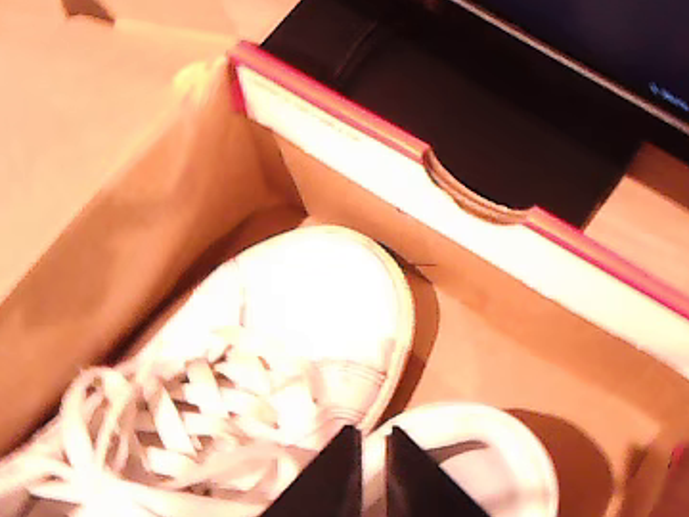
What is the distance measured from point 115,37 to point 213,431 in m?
0.168

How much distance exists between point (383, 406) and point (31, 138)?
0.169 metres

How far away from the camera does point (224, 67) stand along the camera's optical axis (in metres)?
0.317

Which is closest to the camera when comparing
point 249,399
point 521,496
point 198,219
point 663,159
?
point 521,496

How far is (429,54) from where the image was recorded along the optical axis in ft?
1.438

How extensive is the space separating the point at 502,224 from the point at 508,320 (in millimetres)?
80

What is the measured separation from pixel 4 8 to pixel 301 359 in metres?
0.241

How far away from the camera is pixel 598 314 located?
0.975 feet

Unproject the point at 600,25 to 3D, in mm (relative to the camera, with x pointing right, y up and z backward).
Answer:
(80, 73, -274)

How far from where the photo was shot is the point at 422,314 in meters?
0.380

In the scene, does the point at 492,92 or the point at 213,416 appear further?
the point at 492,92

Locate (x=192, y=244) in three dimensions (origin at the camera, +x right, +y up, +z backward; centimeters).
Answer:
(-6.4, 0.6, -36.6)

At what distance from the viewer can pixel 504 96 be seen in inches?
16.80

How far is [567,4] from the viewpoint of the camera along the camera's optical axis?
0.905ft

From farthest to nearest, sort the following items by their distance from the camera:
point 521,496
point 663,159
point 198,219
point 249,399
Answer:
point 663,159
point 198,219
point 249,399
point 521,496

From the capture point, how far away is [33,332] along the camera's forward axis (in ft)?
0.994

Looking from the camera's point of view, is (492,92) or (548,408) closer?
(548,408)

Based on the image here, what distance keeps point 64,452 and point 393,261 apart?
0.147 m

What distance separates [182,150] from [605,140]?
0.675 feet

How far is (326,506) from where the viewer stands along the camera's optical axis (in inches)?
4.01

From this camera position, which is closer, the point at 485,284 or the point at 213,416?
the point at 213,416

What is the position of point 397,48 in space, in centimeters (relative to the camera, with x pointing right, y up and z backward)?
(2.7, 10.6, -44.1)

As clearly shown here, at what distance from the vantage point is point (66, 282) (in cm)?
30.5
